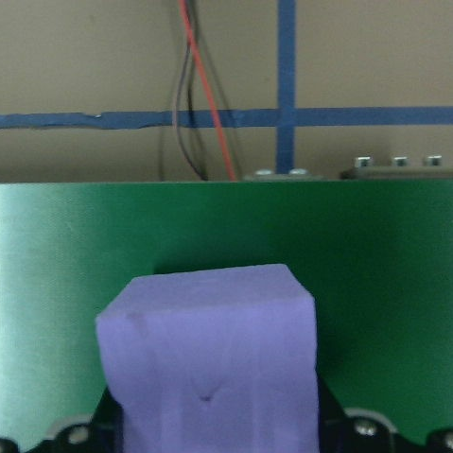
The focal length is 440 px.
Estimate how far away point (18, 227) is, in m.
0.191
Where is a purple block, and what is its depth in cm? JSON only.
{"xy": [209, 350], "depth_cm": 12.8}
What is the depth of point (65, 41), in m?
0.259
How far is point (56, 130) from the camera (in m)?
0.261
